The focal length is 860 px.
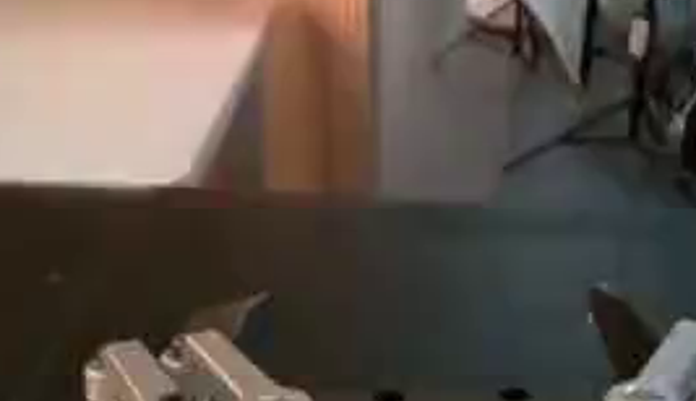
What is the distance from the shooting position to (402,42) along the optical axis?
384.0 centimetres

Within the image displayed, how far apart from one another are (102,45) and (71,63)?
67 millimetres

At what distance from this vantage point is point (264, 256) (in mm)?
543

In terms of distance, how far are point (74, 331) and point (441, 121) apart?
2604 mm

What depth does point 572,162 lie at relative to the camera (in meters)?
2.639

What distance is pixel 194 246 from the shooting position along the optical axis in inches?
21.82

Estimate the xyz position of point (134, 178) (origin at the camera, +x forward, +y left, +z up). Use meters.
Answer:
(0.641, 0.155, 0.018)

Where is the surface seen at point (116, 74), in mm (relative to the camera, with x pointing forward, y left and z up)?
(859, 228, 127)

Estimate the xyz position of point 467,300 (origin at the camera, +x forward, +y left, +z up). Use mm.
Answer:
(504, -71, -57)

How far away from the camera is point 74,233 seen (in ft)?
1.857

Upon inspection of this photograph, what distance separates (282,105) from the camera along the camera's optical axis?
3.969ft

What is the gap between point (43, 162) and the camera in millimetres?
670

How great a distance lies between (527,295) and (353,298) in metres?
0.102

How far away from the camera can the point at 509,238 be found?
1.854 feet

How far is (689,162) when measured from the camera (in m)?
2.406

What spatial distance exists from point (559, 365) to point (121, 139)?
0.412 meters

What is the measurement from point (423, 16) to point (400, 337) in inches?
155.48

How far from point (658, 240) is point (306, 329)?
24.7 cm
